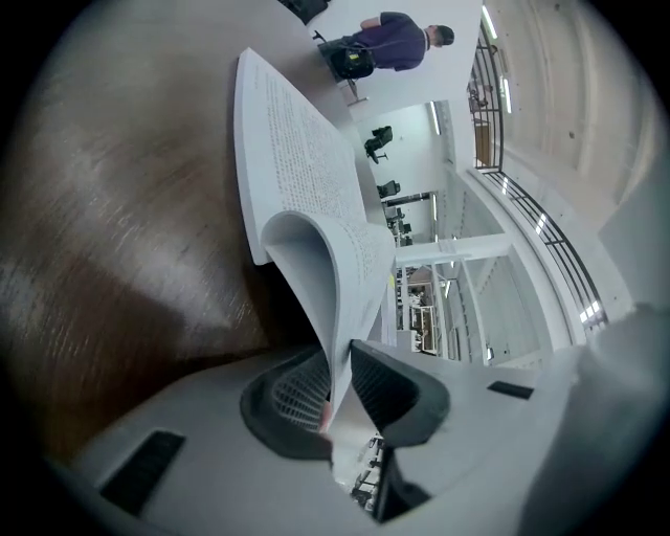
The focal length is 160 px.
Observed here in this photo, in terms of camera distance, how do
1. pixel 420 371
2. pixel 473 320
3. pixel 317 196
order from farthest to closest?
pixel 473 320 → pixel 317 196 → pixel 420 371

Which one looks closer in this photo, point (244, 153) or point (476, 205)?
point (244, 153)

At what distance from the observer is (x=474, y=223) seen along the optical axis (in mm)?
3058

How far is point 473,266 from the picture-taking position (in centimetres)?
328.5

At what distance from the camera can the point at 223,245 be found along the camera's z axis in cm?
7.1

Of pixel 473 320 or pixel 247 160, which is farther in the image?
pixel 473 320

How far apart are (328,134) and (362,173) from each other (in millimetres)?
209

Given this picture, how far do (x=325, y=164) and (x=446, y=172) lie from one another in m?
5.78

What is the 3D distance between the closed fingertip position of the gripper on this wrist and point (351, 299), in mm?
31

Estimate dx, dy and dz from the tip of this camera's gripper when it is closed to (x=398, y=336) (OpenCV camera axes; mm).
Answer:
(205, 199, 399)

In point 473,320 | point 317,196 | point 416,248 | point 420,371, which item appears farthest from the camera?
point 416,248

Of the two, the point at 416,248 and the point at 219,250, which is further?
the point at 416,248

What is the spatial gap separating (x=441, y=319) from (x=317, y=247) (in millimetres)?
1997

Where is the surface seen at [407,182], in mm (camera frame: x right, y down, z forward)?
(2268, -2666, 4540)

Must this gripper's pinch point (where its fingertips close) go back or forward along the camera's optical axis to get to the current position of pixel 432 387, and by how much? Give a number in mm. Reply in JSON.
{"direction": "back", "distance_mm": 61}

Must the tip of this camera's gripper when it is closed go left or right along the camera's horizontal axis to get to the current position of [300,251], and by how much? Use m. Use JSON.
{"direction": "left", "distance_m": 0.032}

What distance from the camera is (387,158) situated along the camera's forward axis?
4.00 m

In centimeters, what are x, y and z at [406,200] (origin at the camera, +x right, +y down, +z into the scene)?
(232.0, -216.9, 485.5)

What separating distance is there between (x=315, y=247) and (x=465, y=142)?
15.237 feet

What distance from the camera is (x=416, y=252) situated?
220.1 centimetres

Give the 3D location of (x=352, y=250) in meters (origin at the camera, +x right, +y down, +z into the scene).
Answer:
(0.010, -0.009, 0.103)

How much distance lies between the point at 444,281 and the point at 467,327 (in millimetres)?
867

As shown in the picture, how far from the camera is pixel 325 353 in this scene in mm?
96

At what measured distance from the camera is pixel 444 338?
4.651ft

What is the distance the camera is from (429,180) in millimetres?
4303

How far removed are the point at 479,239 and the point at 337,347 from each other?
2749mm

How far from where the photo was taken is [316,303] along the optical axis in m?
0.10
